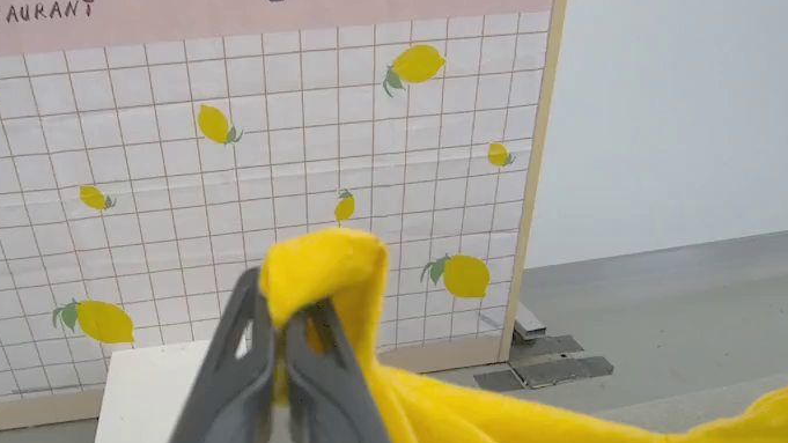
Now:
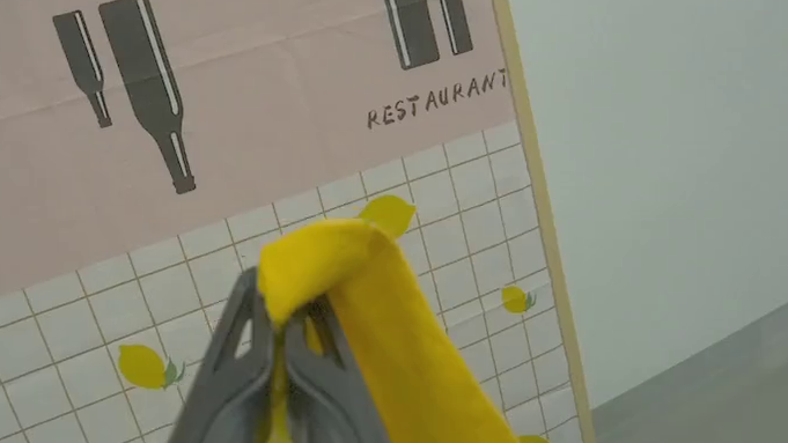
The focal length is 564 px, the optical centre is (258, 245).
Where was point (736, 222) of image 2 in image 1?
[724, 157]
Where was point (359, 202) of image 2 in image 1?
[402, 45]
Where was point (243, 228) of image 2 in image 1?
[311, 41]
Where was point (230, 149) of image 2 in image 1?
out of view
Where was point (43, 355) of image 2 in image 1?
[147, 96]
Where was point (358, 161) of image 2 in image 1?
[412, 11]
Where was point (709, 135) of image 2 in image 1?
[734, 74]
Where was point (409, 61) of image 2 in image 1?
out of view
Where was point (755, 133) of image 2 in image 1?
[777, 85]
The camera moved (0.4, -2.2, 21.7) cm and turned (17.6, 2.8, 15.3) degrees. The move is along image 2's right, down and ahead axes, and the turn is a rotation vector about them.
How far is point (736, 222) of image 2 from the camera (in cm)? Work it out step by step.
In image 1: (724, 157)
Lens distortion: too large to triangulate
Depth ≈ 96.7 cm
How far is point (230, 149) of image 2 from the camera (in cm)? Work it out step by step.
In image 1: out of view, so can't triangulate
Depth ≈ 54.1 cm
